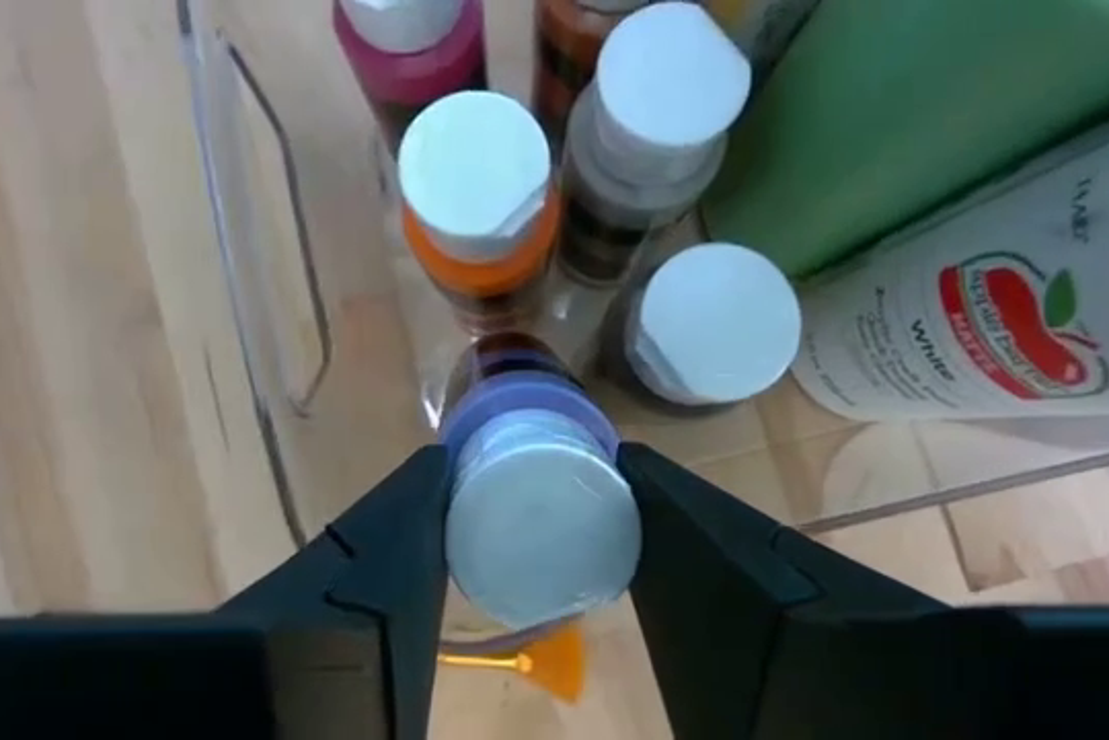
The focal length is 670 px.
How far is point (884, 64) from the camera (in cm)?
11.3
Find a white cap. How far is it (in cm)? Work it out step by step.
Location: (717, 317)
Opposite edges: (631, 323), (799, 323)
Size in the image = 799 - 631 = 168 px
Actual size: about 2.8 cm
Distance from the camera = focal length * actual size / size in the image = 670 * 2.8 / 168 = 11.2 cm
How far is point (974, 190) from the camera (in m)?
0.13
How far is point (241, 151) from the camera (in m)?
0.23
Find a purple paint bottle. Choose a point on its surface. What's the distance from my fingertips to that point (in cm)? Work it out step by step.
Where the fingertips would meet: at (547, 478), depth: about 10.9 cm
Purple paint bottle: at (411, 40), depth: about 13.5 cm
Forward = object depth - fingertip depth = 13.5 - 10.9 = 2.6 cm
Right of the fingertips: about -2.5 cm
Down from the fingertips: about -8.4 cm
Distance = sqrt(forward^2 + right^2 + down^2) = sqrt(2.6^2 + (-2.5)^2 + (-8.4)^2) = 9.1 cm
